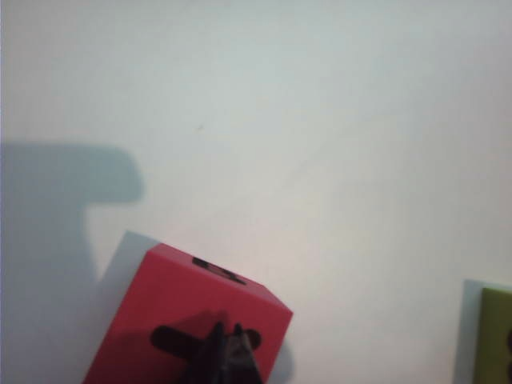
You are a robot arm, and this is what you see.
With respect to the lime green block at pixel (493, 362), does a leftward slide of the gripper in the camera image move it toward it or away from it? Away from it
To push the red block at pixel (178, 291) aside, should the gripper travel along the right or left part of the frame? Left
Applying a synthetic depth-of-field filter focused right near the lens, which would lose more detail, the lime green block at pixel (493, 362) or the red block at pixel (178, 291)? The lime green block
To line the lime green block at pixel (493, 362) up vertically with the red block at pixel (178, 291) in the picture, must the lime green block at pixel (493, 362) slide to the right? No
